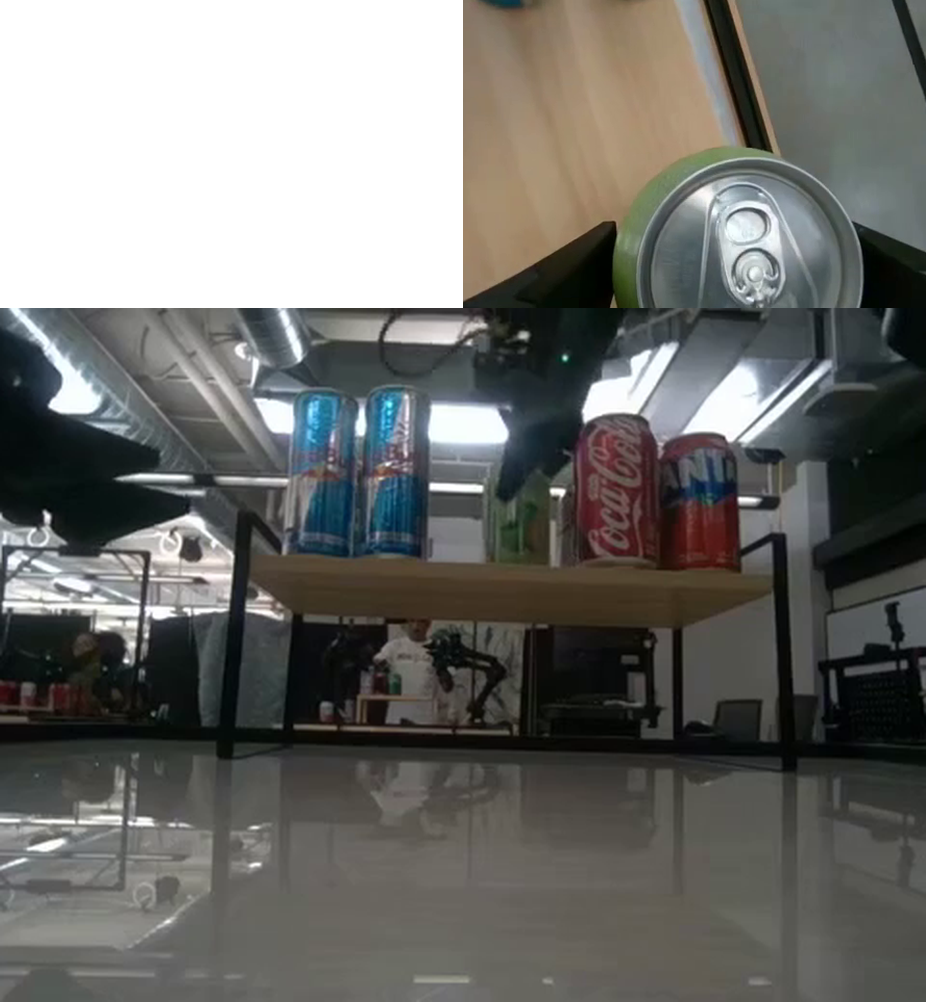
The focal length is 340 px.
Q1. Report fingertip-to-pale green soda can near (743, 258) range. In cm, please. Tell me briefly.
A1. Around 3 centimetres to the pale green soda can near (743, 258).

